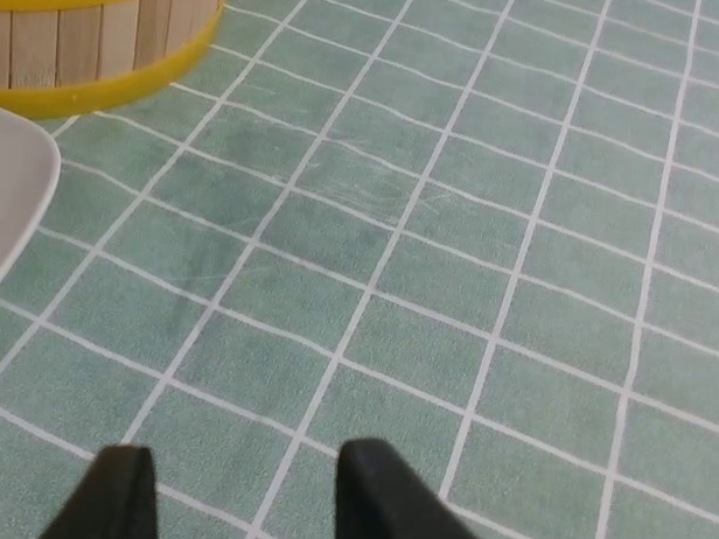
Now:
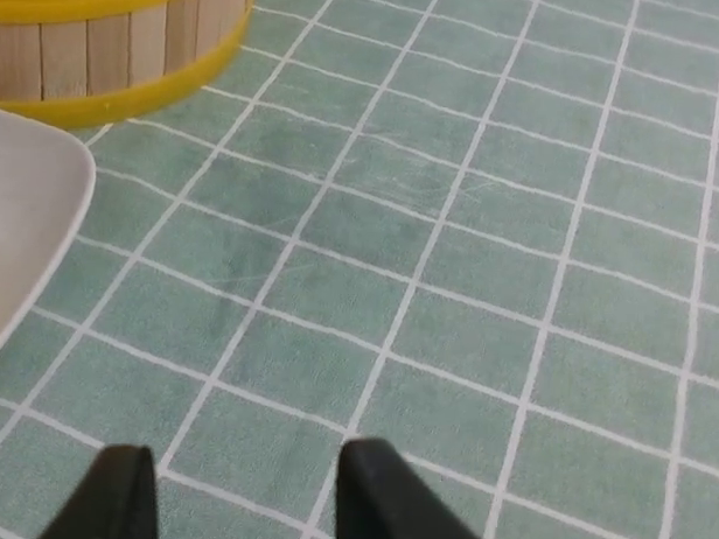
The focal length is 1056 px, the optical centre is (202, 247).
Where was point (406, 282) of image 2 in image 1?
[362, 289]
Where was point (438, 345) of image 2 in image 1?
[389, 353]
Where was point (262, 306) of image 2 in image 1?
[219, 306]
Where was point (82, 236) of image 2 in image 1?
[43, 227]
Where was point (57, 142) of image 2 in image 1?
[23, 132]
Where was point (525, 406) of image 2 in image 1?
[470, 417]
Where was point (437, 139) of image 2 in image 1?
[399, 148]
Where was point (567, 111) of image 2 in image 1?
[528, 127]
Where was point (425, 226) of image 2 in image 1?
[383, 234]
